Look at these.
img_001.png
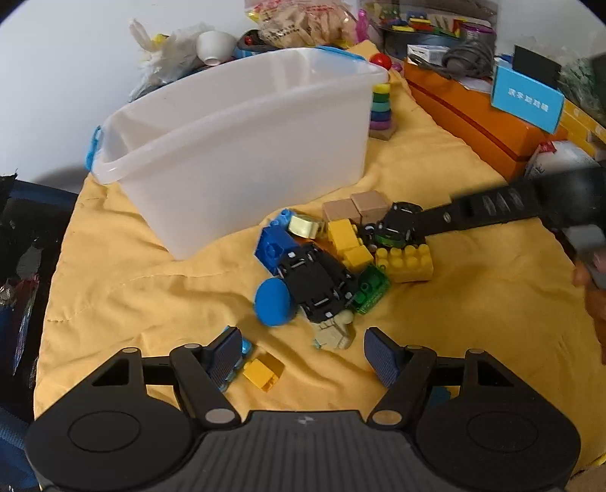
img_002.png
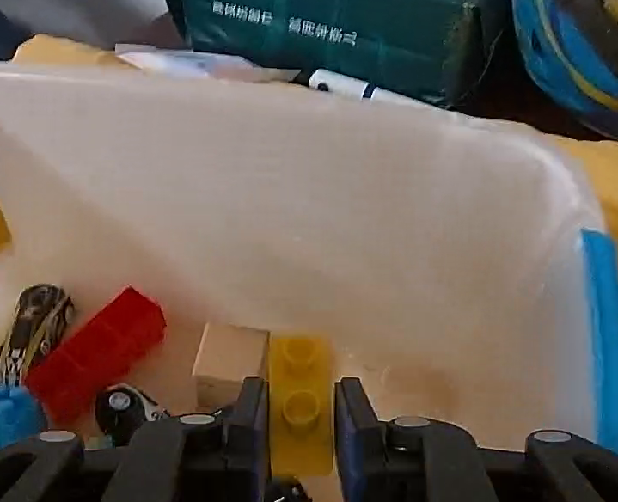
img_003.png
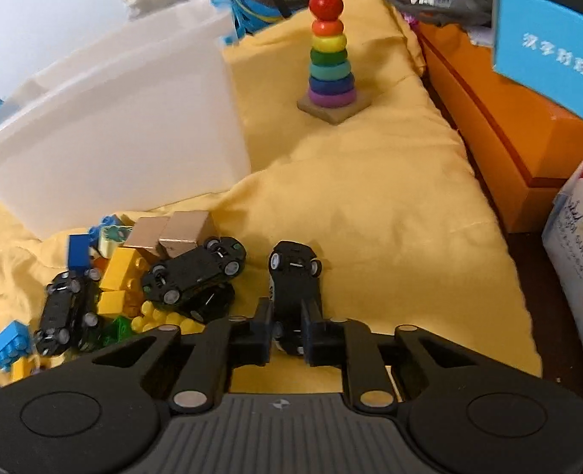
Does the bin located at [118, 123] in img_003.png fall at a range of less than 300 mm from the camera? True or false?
true
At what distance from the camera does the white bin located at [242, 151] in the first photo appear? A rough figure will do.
202 mm
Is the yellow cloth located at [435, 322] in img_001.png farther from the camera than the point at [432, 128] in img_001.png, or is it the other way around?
the point at [432, 128] in img_001.png
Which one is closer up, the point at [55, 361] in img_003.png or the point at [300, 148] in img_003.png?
the point at [55, 361] in img_003.png
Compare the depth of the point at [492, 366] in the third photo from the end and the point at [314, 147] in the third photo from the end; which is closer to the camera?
the point at [492, 366] in the third photo from the end
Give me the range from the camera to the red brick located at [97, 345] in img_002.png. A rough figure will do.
275 mm
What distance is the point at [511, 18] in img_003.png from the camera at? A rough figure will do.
115 mm
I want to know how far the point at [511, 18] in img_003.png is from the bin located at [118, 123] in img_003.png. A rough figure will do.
252 mm
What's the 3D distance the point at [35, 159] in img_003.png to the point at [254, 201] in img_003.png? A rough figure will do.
175 mm
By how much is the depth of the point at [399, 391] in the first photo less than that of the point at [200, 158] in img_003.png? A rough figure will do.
150 mm
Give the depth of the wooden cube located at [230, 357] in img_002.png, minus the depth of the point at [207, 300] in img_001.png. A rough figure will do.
48 mm
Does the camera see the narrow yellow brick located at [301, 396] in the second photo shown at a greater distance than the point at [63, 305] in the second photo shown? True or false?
false
